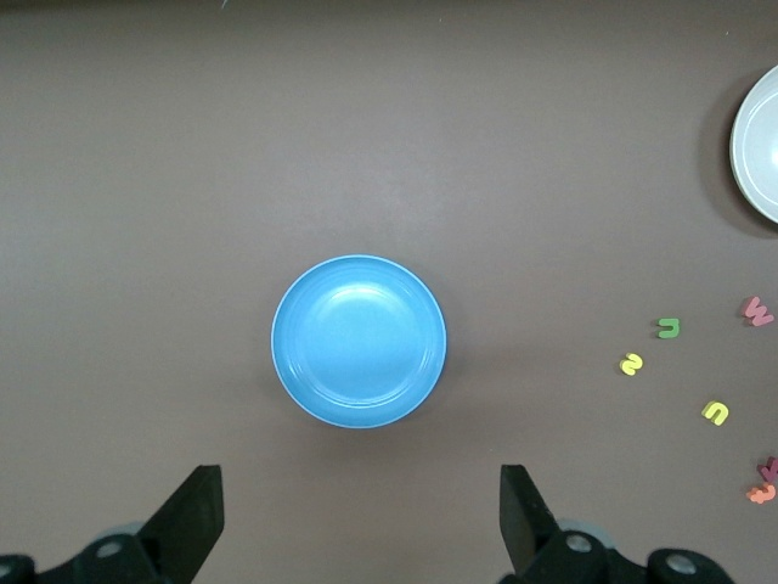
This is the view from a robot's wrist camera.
<question>What depth does the camera see the blue plate near (x=358, y=341) at?
a) 483.7 cm b) 234.3 cm c) 55.0 cm d) 113.5 cm</question>
<answer>c) 55.0 cm</answer>
<question>For a 40 cm opening, is the blue plate near (x=358, y=341) narrow enough?
a) No b) Yes</question>
<answer>b) Yes</answer>
